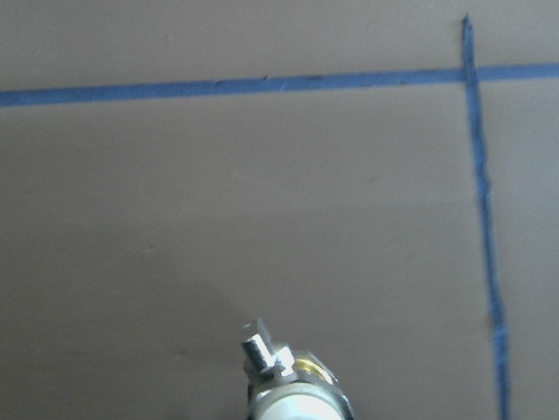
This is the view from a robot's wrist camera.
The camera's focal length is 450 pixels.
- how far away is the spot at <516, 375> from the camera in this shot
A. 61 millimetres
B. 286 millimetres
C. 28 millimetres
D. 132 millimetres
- B. 286 millimetres
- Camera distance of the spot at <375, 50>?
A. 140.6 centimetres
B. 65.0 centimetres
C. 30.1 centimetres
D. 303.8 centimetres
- C. 30.1 centimetres
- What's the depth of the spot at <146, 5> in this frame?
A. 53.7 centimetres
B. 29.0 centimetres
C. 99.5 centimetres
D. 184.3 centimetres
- B. 29.0 centimetres
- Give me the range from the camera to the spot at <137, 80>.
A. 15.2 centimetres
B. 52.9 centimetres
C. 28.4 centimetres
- C. 28.4 centimetres
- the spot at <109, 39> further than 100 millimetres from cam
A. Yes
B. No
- A. Yes
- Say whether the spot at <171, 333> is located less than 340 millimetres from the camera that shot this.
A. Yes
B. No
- A. Yes
